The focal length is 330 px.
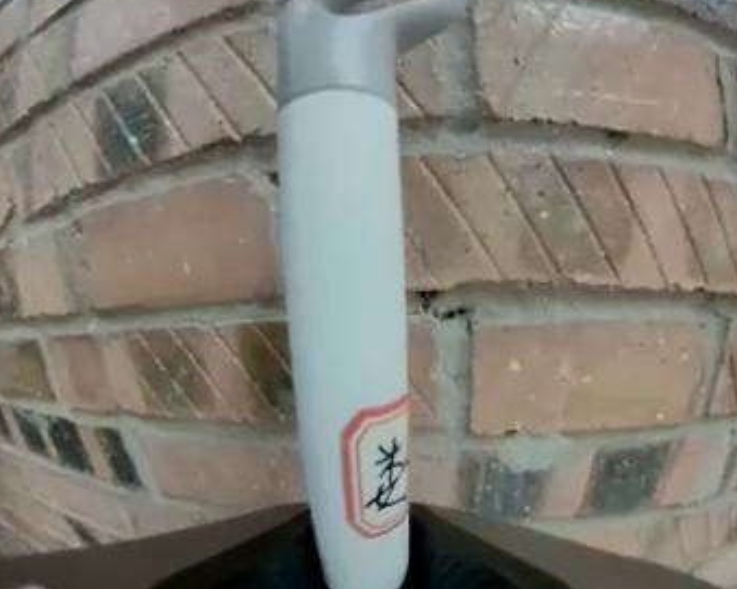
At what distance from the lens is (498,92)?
10.5 cm

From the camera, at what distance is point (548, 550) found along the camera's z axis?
0.187 ft

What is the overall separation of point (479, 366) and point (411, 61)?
0.378 feet

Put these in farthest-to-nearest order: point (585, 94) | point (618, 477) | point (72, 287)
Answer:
point (72, 287) > point (618, 477) > point (585, 94)

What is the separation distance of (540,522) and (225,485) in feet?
0.56

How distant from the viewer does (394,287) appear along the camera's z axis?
0.06m

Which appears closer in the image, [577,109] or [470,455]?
[577,109]

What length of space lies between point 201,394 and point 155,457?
0.218 ft

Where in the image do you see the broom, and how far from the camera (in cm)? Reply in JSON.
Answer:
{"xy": [344, 296], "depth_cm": 6.0}

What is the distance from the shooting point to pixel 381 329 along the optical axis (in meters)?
0.06

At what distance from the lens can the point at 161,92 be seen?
121 mm

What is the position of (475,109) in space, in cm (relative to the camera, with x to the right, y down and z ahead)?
(3.7, -6.5, 10.8)

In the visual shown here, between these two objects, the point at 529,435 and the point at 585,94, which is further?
the point at 529,435

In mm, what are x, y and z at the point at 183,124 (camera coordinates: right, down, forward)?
(-76, -73, 123)

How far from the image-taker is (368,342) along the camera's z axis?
0.06m

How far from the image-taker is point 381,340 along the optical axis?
2.47 inches

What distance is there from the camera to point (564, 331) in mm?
115
